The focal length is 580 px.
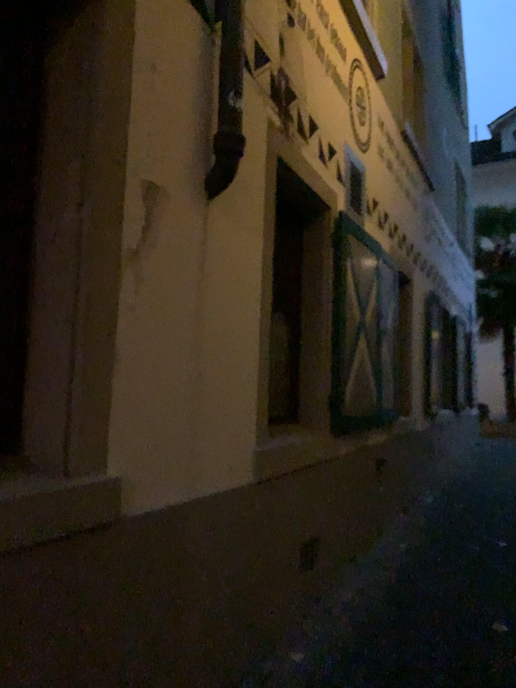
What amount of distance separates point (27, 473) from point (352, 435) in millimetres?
2900

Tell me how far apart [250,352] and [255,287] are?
1.02ft

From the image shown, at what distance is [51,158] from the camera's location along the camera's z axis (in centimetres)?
181

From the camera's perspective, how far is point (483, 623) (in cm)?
325

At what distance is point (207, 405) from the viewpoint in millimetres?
2398

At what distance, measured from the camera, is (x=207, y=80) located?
231cm

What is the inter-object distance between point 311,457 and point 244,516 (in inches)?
34.3

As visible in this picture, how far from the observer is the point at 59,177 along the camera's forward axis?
1794 mm

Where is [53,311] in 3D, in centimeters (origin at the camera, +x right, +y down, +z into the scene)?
(-61, -7, 173)

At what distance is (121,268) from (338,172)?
2.60 metres

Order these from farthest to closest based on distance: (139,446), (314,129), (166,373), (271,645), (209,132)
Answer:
(314,129)
(271,645)
(209,132)
(166,373)
(139,446)

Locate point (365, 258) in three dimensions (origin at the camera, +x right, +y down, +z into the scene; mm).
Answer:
(825, -596, 4391)

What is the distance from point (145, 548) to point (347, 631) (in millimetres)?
1665

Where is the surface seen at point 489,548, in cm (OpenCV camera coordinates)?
(185, 169, 462)

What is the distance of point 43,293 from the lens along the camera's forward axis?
175 cm

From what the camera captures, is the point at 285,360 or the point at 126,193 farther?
the point at 285,360

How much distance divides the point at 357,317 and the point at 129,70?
2662 mm

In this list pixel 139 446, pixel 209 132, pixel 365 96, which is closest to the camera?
pixel 139 446

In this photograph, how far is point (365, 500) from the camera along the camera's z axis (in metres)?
4.57

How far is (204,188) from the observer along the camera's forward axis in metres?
2.32

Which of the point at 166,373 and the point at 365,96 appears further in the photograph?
the point at 365,96

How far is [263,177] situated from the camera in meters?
2.88

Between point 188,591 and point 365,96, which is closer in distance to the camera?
point 188,591
